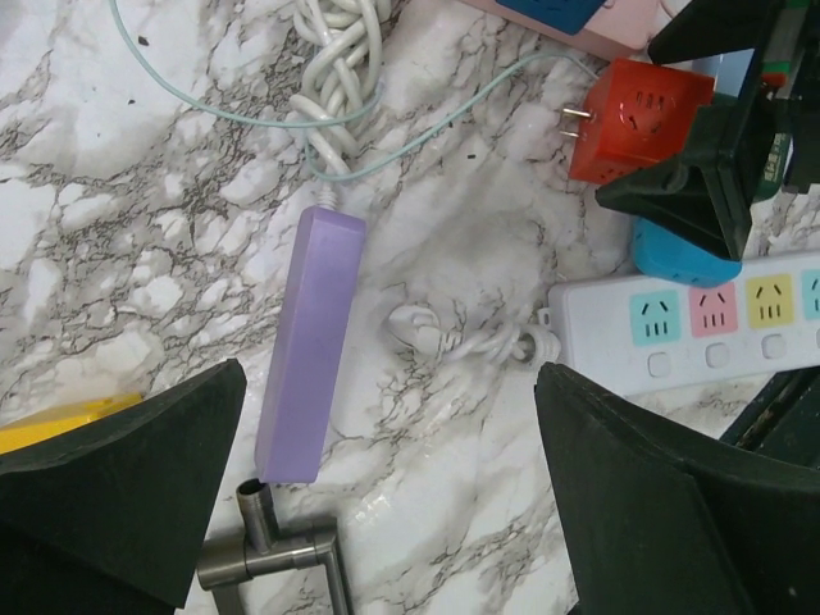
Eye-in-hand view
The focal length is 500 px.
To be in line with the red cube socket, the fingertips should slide 5 in to the right.
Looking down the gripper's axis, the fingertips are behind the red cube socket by 8 in.
